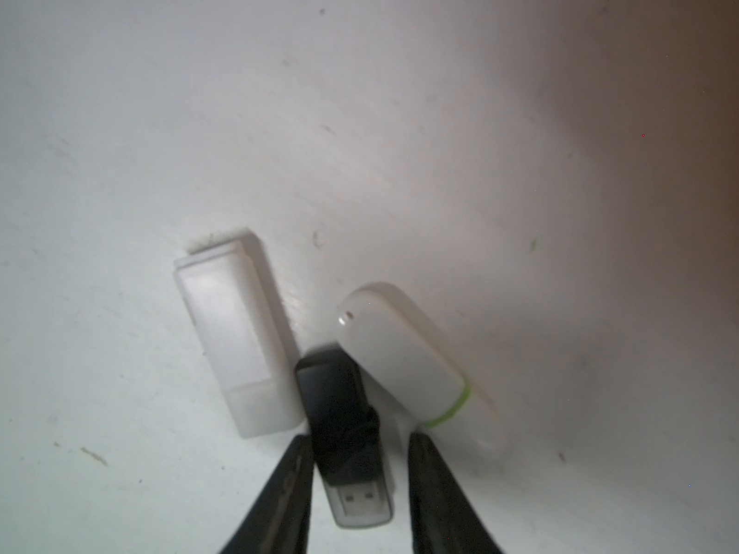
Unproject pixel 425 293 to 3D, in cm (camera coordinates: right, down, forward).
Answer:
(1.4, 0.4, 8.2)

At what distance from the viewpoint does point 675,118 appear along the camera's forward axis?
0.07 metres

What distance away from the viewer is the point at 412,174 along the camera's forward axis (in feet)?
0.24

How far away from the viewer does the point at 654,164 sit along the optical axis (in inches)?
2.90

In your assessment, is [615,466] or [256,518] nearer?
[256,518]

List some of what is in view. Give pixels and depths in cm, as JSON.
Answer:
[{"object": "rounded green-banded white drive", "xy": [403, 351], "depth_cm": 8.4}, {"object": "white table", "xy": [100, 144], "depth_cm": 7.1}, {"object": "frosted white rectangular drive", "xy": [234, 330], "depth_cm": 8.0}]

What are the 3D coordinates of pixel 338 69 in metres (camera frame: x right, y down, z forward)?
(-0.007, -0.043, 0.068)

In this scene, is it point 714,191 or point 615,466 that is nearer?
point 714,191

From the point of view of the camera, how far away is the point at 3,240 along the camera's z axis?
0.252 ft

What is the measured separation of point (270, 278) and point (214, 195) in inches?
0.93

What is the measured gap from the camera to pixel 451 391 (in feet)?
0.28

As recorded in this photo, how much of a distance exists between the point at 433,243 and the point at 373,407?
46 millimetres

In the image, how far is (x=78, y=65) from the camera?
0.07m

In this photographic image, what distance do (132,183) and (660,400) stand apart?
0.15 m

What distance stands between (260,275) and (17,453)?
0.11 meters

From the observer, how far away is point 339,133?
0.07 metres

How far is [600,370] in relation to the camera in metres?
0.09
